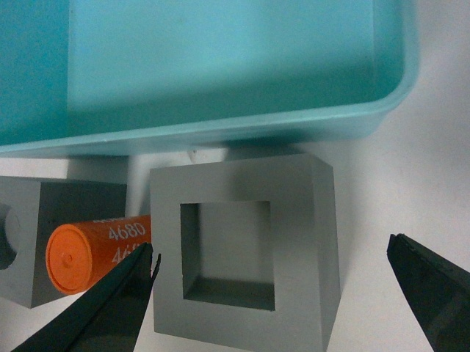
Gripper pointing at the gray cube at (244,229) with under 5cm of offset from its axis?

Yes

What translation, sideways and vertical only, points the jaws at the orange cylinder at (84,249)?

11cm to the left, 6cm down

What is the remaining forward travel for the fingers to reach the orange cylinder at (84,249)?

~6cm

Along the line the hand is pointing, how far ahead of the fingertips does the gray cube at (244,229) lie?

~4cm

